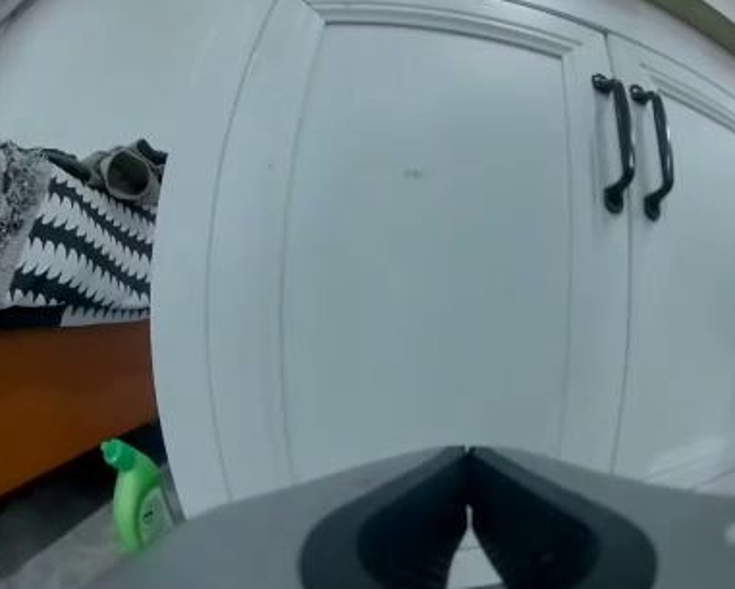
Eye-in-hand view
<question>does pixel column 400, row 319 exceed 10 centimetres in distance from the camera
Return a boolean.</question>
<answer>true</answer>
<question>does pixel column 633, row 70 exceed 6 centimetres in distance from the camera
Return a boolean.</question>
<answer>true</answer>
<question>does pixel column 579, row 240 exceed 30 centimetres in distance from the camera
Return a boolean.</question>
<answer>false</answer>
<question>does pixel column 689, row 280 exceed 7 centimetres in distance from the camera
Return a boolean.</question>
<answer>true</answer>
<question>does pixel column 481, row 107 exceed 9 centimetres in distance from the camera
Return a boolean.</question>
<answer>true</answer>
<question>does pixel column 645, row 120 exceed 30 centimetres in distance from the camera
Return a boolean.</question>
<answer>false</answer>
